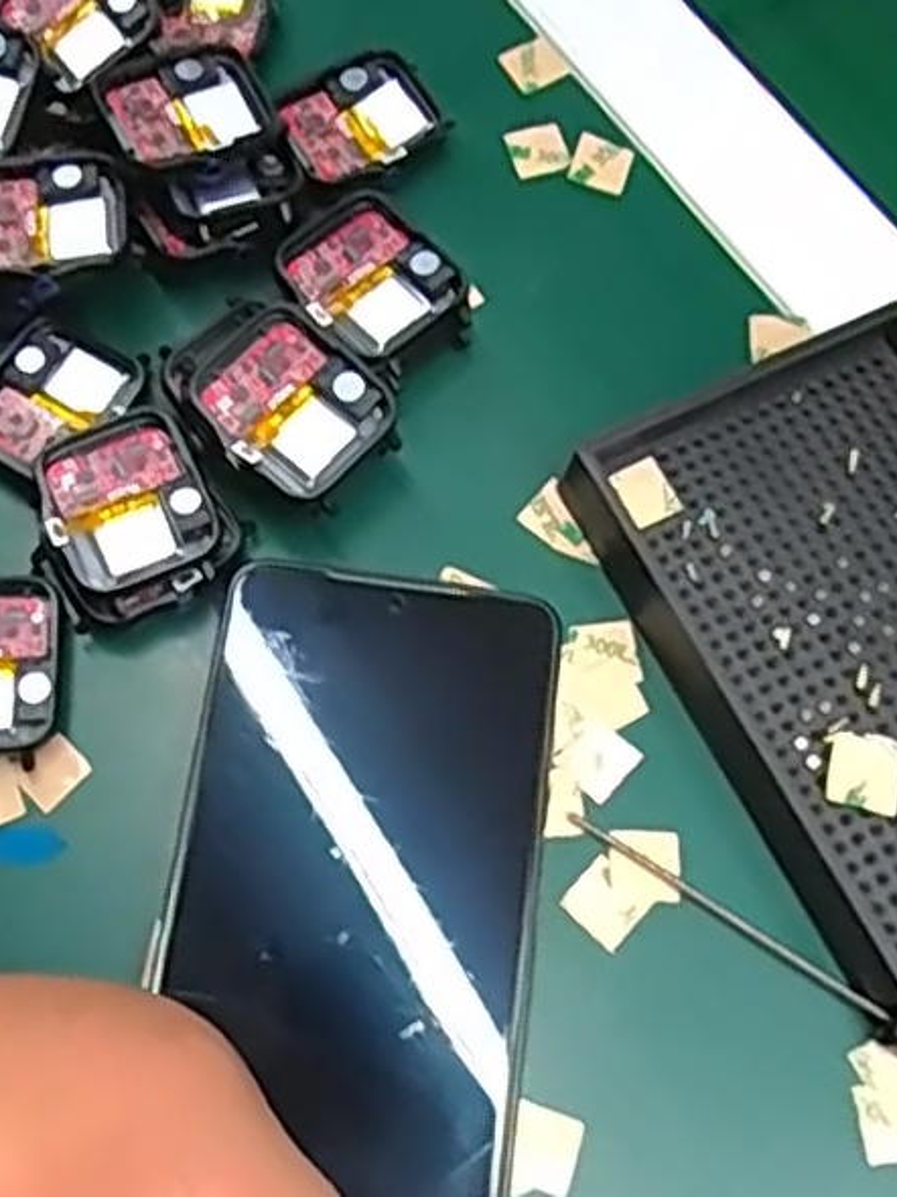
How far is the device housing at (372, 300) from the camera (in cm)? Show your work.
Opposite edges: (329, 209), (464, 346)
Real size ≈ 4.9 cm
Size in the image = sqrt((464 - 329)^2 + (346 - 209)^2) = 192 px
Focal length ≈ 1250 px
Depth = focal length * real size / size in the image = 1250 * 4.9 / 192 = 31.9 cm
